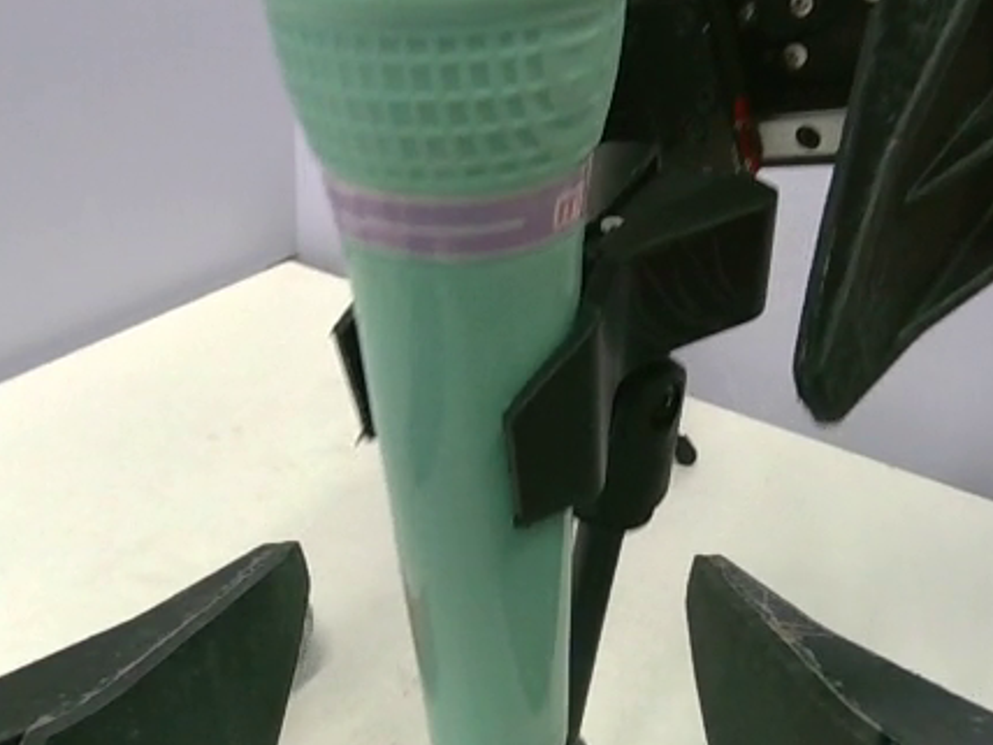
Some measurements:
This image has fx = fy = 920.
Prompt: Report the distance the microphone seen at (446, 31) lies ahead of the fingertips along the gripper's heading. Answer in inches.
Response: 0.8 inches

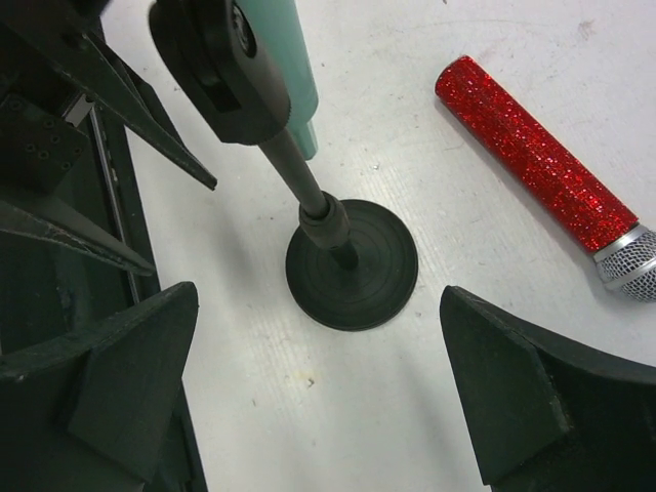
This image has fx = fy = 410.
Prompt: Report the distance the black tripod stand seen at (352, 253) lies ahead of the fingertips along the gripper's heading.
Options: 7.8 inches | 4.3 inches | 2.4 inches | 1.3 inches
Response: 4.3 inches

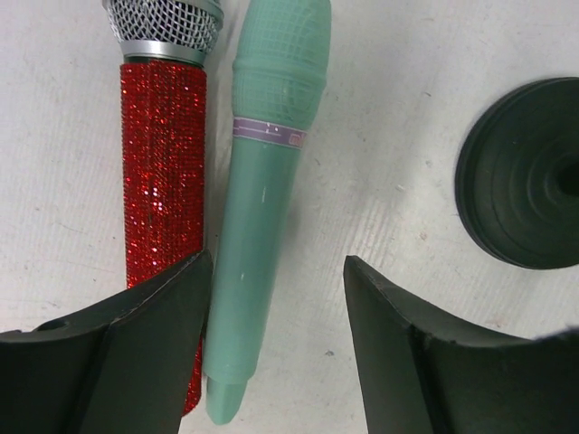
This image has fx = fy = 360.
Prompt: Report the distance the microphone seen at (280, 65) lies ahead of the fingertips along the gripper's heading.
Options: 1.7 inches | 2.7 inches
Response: 2.7 inches

